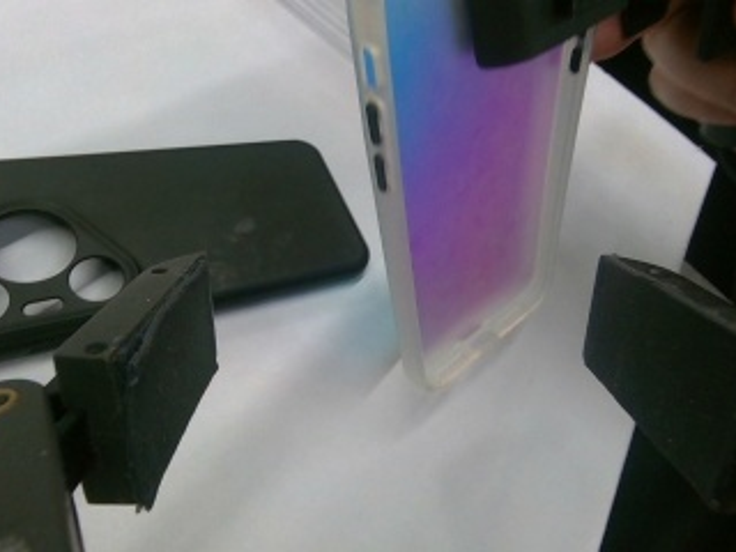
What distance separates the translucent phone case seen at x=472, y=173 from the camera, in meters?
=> Approx. 0.145 meters
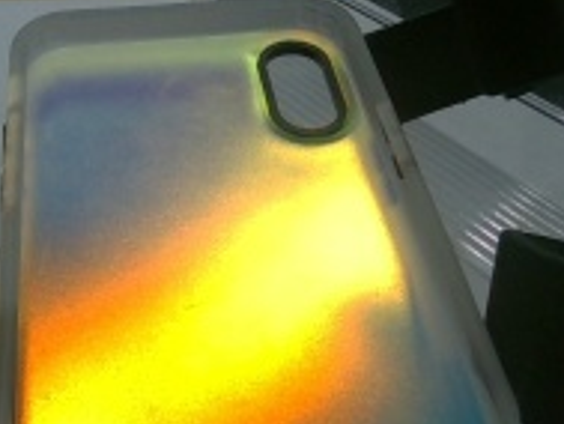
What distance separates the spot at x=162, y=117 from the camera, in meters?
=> Approx. 0.104 meters
